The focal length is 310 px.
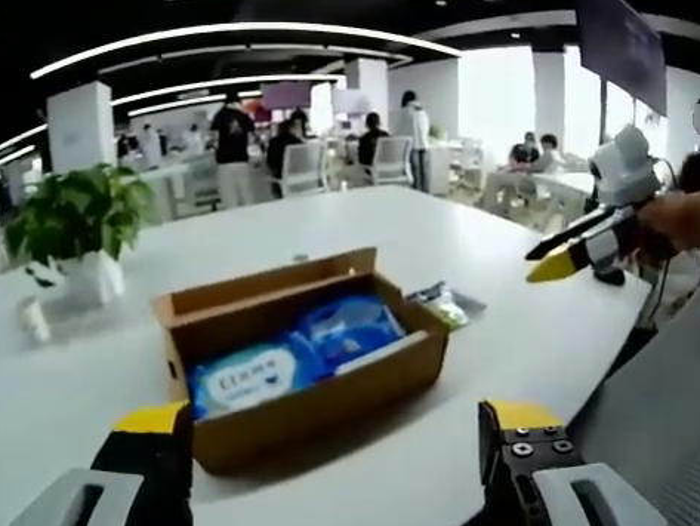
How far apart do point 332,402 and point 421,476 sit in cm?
11.8

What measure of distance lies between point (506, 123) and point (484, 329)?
5.335 meters

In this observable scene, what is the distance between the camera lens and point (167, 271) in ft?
2.193

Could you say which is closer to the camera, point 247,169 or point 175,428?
point 175,428

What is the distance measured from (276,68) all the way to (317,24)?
2.814m

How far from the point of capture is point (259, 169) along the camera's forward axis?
295.6 cm

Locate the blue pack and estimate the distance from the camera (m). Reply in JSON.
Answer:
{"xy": [250, 377], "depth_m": 0.332}

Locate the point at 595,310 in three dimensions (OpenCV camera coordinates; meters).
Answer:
(0.474, 0.088, 0.461)

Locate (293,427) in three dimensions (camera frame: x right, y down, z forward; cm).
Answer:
(-5.2, 15.5, 26.4)

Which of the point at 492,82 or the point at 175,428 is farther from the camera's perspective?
the point at 492,82

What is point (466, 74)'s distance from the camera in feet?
15.826

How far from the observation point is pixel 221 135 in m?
2.546

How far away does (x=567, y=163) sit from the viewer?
10.602 ft

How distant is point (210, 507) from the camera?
0.207 meters

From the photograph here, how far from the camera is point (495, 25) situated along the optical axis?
345.4 centimetres

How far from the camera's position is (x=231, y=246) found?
793 mm

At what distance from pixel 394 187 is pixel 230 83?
616.7 centimetres

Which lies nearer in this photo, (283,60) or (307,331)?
(307,331)
